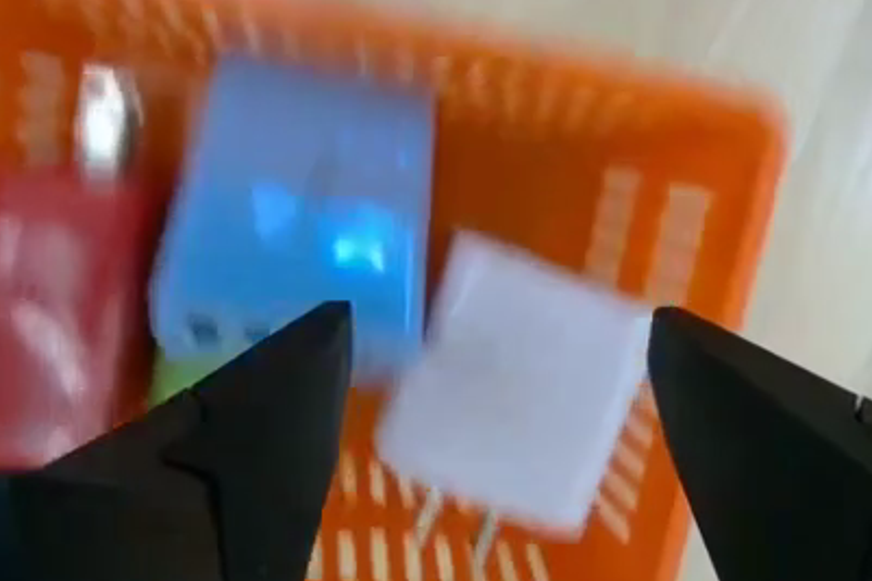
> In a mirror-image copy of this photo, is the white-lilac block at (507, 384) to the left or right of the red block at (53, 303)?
Left.
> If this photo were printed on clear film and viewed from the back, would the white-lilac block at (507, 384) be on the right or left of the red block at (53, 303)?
Left.
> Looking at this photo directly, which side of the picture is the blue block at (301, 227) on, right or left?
Left.
